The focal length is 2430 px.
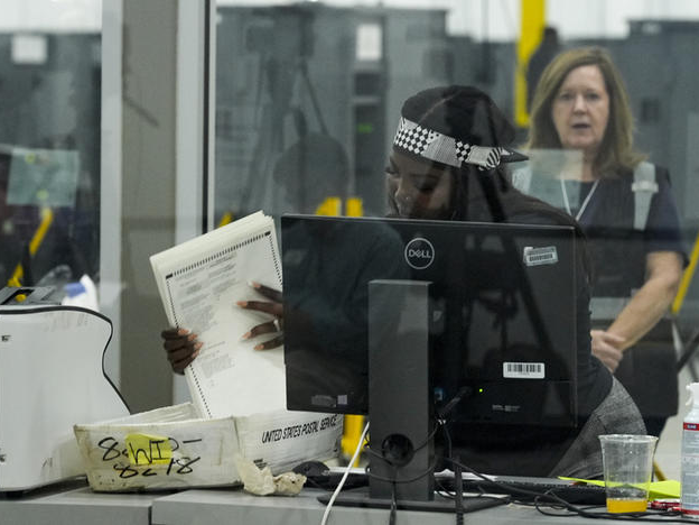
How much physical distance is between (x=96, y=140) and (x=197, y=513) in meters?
3.03

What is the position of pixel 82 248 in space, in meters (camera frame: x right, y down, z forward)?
(-0.79, -0.04, 7.15)

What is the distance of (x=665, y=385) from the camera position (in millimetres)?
7342

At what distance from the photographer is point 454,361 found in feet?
13.0

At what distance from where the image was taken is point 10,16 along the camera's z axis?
7.65 meters

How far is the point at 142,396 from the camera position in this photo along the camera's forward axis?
6.41m

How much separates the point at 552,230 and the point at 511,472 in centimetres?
84

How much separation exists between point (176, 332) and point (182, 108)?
2.01 meters

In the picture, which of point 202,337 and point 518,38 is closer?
point 202,337

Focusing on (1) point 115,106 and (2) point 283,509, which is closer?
(2) point 283,509

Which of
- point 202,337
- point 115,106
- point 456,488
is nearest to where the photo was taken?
point 456,488

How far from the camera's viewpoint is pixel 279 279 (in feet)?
15.6

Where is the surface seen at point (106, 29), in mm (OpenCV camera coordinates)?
(-675, -647, 6764)

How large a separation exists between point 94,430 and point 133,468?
0.10m

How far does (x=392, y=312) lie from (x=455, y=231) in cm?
18

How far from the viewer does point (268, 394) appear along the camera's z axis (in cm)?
463

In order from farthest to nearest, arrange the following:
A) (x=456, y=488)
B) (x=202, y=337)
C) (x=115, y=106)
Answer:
(x=115, y=106), (x=202, y=337), (x=456, y=488)

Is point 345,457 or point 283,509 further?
point 345,457

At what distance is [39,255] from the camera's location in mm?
7443

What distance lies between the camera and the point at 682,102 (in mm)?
7409

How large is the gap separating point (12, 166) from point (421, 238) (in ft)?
12.7

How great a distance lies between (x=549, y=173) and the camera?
7.28 metres

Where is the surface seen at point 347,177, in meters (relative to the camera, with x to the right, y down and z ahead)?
(-0.01, -0.26, 7.34)
